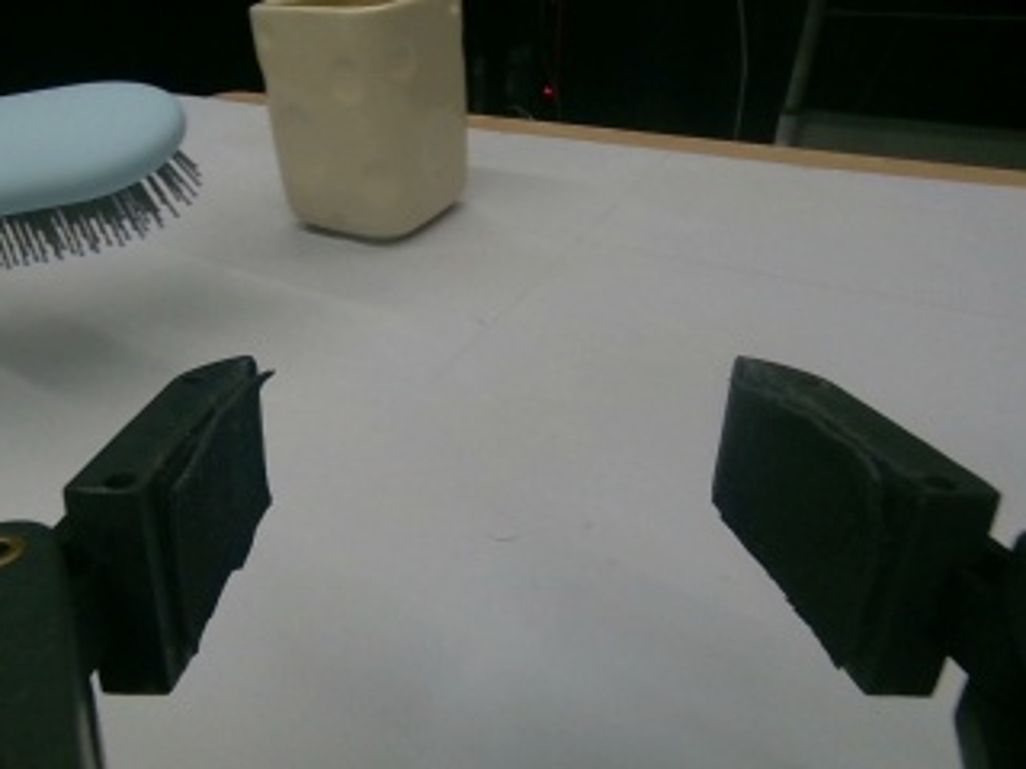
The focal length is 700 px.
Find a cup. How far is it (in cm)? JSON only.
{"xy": [357, 56], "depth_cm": 29.5}
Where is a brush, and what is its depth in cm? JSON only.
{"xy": [4, 184], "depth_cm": 22.1}
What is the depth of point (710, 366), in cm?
24.7
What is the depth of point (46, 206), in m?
0.231
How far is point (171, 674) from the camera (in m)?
0.072
